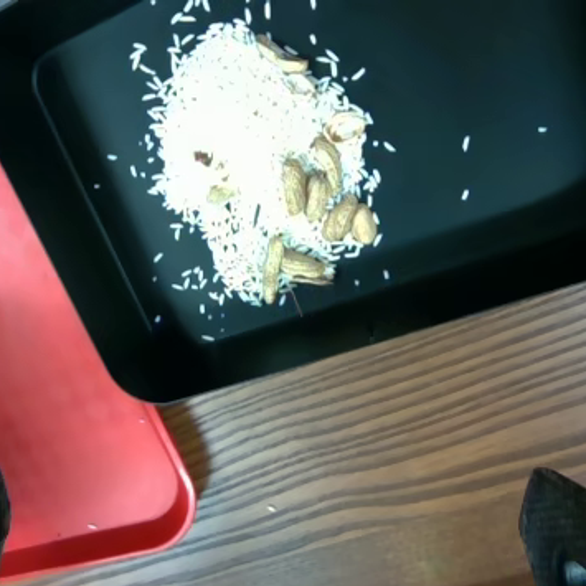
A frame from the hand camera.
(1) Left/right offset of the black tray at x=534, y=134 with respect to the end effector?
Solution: 11.9 cm to the right
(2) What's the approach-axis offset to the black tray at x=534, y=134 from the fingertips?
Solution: 17.4 cm
